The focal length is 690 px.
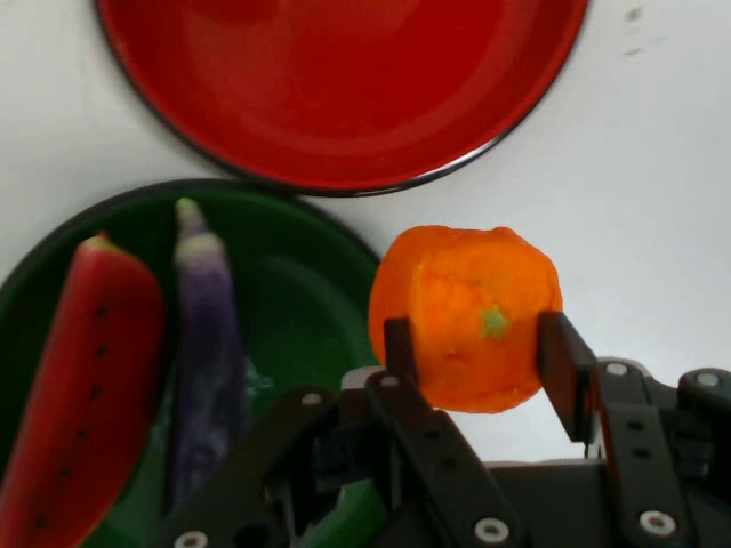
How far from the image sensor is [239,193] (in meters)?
0.33

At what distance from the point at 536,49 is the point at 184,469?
251 mm

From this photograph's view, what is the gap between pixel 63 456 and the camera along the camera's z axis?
274mm

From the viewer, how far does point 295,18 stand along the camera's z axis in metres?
0.35

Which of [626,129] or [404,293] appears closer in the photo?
[404,293]

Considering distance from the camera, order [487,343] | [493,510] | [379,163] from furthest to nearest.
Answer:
[379,163], [487,343], [493,510]

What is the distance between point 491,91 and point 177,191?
0.16 meters

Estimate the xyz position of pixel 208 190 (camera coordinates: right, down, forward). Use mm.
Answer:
(-75, -40, 329)

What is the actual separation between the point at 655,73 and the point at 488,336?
0.23 meters

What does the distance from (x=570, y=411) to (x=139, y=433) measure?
0.23m

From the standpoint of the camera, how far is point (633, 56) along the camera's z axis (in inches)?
14.15

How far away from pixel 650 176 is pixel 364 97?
5.99 inches

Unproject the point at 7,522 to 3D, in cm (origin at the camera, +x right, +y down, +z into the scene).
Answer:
(-13.4, 9.3, 25.9)

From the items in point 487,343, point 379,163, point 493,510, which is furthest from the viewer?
point 379,163

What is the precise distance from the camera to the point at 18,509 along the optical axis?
0.857 ft

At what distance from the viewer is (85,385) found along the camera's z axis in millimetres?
274

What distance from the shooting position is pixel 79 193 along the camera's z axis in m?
0.34

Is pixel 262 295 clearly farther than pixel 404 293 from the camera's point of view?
Yes

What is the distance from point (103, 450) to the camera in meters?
0.30

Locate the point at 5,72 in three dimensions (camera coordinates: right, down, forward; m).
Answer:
(-0.179, -0.100, 0.346)

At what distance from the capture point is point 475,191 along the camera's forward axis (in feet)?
1.16

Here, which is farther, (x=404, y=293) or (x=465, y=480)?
(x=404, y=293)

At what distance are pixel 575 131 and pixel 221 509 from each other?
30.3 centimetres
